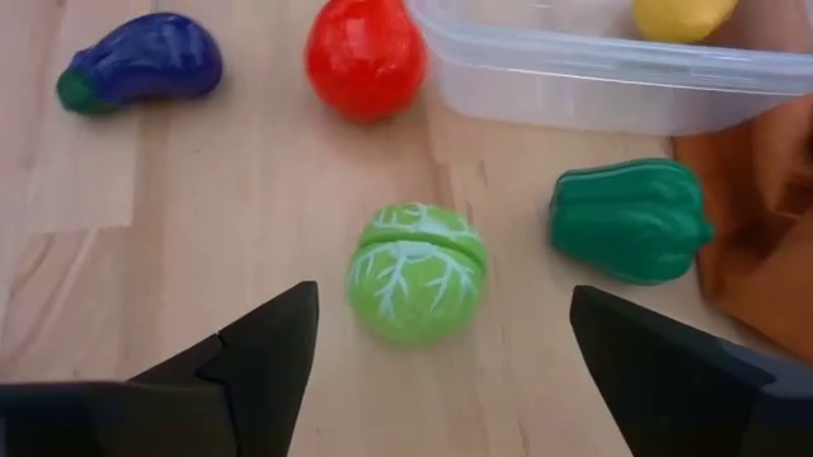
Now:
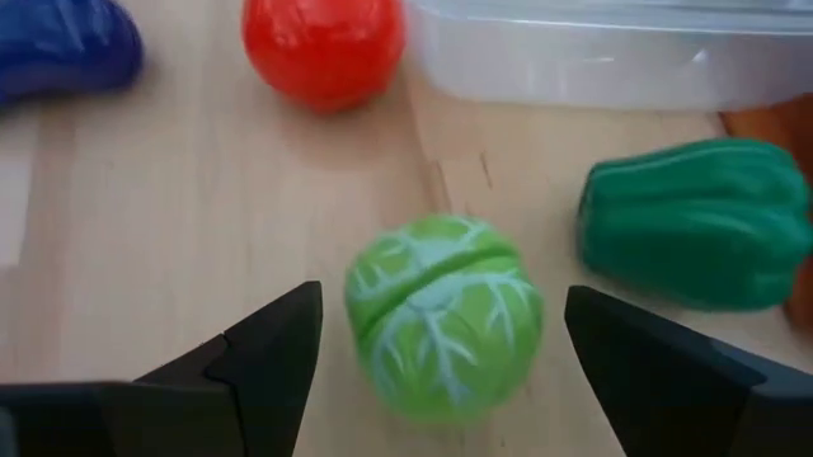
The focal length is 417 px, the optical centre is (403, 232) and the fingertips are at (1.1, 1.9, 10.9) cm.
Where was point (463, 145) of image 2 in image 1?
[466, 152]
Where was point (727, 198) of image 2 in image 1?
[649, 201]
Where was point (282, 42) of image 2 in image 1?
[335, 69]
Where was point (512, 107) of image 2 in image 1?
[507, 125]
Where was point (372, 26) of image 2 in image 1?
[401, 60]
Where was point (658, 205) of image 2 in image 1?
[603, 204]
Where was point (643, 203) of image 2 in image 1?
[593, 202]
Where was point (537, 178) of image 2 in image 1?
[523, 180]
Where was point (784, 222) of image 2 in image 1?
[685, 219]
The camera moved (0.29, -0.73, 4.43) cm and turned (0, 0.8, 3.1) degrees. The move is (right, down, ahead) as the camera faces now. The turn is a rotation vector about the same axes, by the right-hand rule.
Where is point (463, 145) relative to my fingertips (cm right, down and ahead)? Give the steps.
Same point in image 1: (466, 152)
Lens distortion: small
Without the rotation = (466, 152) rotated by (0, -0.8, -3.1) degrees = (456, 149)
Parallax in x = 456 − 463 = -7 px, too small to triangulate
Depth by eye ≈ 15.4 cm
Right of the camera = (x − centre x) × depth ÷ focal length = (463 − 403) × 15.4 ÷ 417 = 2.2 cm
Down from the camera = (y − centre y) × depth ÷ focal length = (145 − 232) × 15.4 ÷ 417 = -3.2 cm
Offset = (right, down, depth) − fingertips = (2.2, -3.2, 15.4) − (1.1, 1.9, 10.9) = (1.1, -5.1, 4.5) cm
If I closed now, would that point be between the fingertips? no
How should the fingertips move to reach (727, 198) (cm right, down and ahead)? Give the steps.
Same point in image 1: (649, 201)
Lens distortion: small
Without the rotation = (649, 201) rotated by (0, -0.8, -3.1) degrees = (639, 188)
Parallax in x = 639 − 727 = -88 px
Pixels from centre = 639 − 403 = 236 px
Depth = (focal length × move right − pixels from centre × move ahead) ÷ parallax = (417 × 0.29 − 236 × 4.43) ÷ (-88) = (120.93 − 1045.48) ÷ (-88) = -924.55 ÷ (-88) = 10.5 cm
Right of the camera = (x − centre x) × depth ÷ focal length = (727 − 403) × 10.5 ÷ 417 = 8.2 cm
Down from the camera = (y − centre y) × depth ÷ focal length = (198 − 232) × 10.5 ÷ 417 = -0.9 cm
Offset = (right, down, depth) − fingertips = (8.2, -0.9, 10.5) − (1.1, 1.9, 10.9) = (7.1, -2.8, -0.4) cm
If I closed now, would that point be between the fingertips? no
